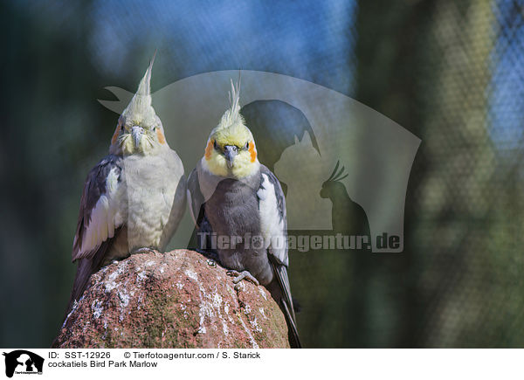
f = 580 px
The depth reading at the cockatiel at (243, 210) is 47 cm.
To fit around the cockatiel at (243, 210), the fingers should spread 7 cm.
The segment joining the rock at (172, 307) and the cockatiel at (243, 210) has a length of 10 cm.
